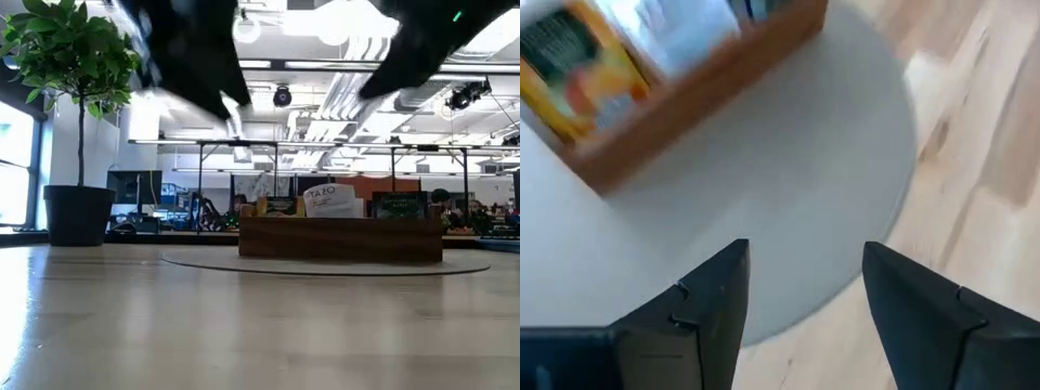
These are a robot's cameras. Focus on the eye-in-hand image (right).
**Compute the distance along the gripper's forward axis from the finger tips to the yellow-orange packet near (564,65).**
~13.5 centimetres

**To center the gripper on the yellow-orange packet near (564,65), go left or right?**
left

